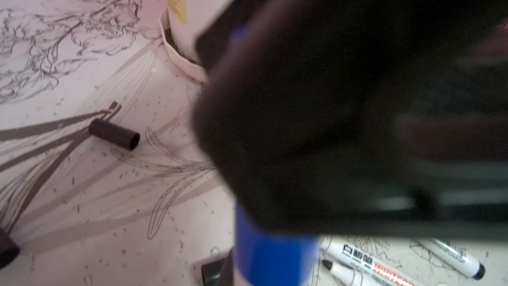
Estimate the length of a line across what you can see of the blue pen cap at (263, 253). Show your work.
Physical size ≈ 1.6 cm
Opposite edges: (235, 241), (310, 273)
Size in the image = √((310 − 235)² + (273 − 241)²) = 82 px
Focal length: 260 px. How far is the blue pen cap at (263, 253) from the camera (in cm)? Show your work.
Distance = focal length × physical size / size in the image = 260 × 1.6 / 82 = 5.1 cm
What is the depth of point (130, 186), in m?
0.181
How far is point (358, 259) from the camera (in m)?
0.172
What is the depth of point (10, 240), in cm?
14.0
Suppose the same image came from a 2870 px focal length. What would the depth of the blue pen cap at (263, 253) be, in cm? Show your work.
Distance = focal length × physical size / size in the image = 2870 × 1.6 / 82 = 56.0 cm
